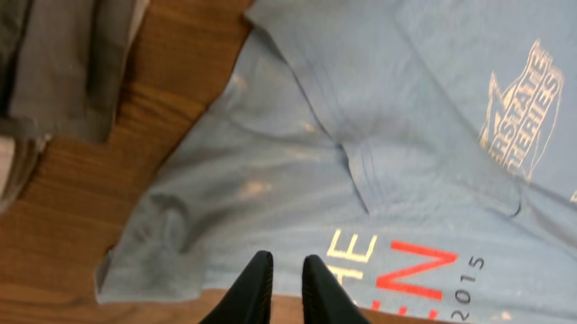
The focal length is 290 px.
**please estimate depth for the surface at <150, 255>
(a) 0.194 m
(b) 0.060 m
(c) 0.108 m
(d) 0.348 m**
(a) 0.194 m

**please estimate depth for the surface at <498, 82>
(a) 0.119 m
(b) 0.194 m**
(b) 0.194 m

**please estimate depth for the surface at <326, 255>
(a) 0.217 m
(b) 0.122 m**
(a) 0.217 m

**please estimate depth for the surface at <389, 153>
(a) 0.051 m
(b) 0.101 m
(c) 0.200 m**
(c) 0.200 m

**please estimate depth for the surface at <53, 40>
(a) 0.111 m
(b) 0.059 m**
(a) 0.111 m

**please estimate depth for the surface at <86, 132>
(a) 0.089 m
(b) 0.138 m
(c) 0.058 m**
(b) 0.138 m

